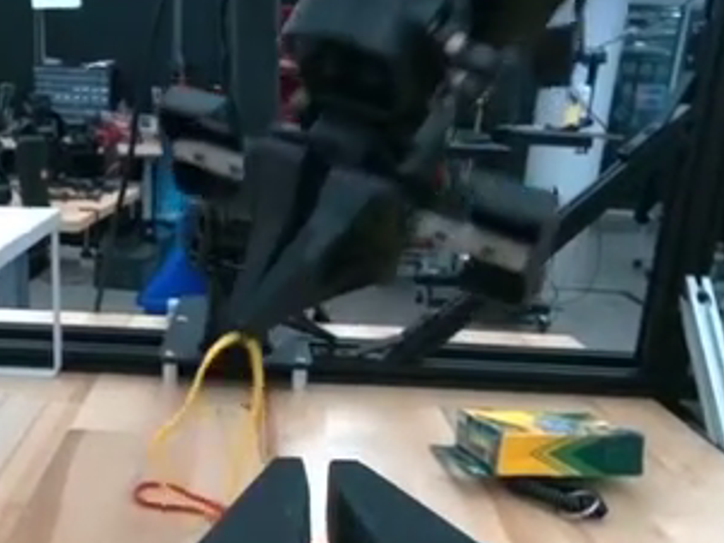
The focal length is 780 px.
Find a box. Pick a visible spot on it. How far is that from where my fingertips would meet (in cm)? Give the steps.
Where the fingertips would meet: at (321, 500), depth ≈ 11.0 cm
Box: at (523, 443), depth ≈ 48.0 cm
Ahead = object depth - fingertip depth = 48.0 - 11.0 = 37.0 cm
Right of the fingertips ≈ 15.9 cm
Down from the fingertips ≈ 2.9 cm
Straight-line distance = sqrt(ahead^2 + right^2 + down^2) = sqrt(37.0^2 + 15.9^2 + 2.9^2) = 40.4 cm
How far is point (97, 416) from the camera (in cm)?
57.4
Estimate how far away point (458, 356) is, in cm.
68.7
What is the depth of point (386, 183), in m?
0.31
